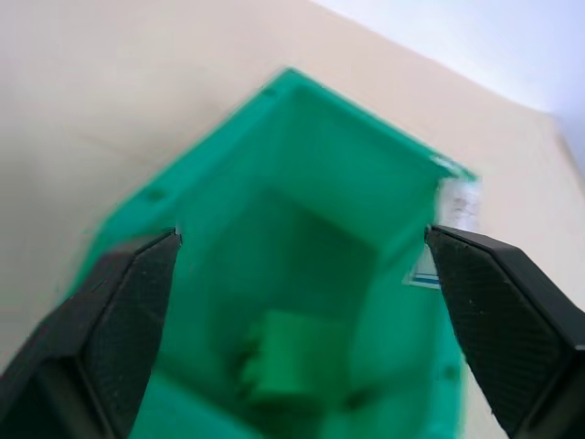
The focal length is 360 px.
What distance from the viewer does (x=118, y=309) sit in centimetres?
6.3

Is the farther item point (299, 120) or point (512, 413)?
point (299, 120)

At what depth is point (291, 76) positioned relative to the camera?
18.5 cm

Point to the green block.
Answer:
(292, 360)

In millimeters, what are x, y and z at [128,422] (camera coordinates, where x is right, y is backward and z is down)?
(-30, -68, 39)

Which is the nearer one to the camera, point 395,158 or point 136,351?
point 136,351

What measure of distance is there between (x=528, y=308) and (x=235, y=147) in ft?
0.391

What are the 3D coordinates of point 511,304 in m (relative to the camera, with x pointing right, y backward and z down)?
(0.041, -0.066, 0.016)

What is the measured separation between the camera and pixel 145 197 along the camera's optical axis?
0.122 m

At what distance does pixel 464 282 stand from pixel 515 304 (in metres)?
0.018

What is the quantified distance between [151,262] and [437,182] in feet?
0.556

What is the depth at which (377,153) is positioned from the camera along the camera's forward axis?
8.11 inches

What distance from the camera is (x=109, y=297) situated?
0.205 ft

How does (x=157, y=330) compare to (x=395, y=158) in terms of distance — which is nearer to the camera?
(x=157, y=330)

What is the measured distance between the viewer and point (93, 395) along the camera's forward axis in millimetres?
57

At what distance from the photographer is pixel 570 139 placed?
54.3 centimetres

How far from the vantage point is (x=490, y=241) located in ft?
0.264

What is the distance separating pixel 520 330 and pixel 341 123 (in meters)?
0.159
